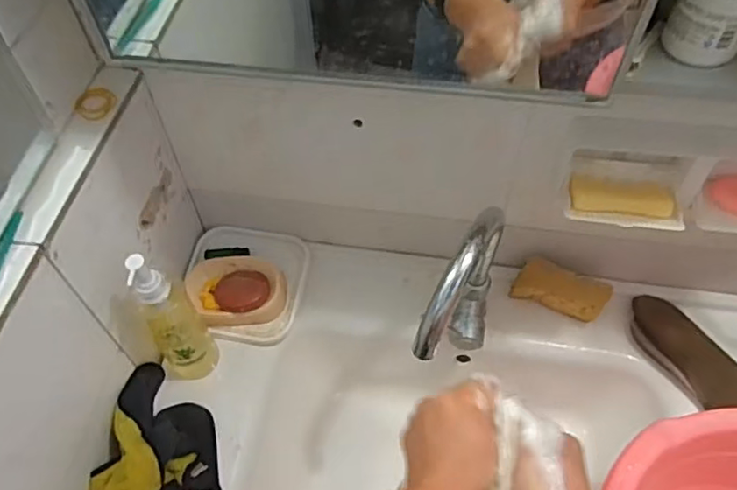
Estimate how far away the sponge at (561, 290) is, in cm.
81.0
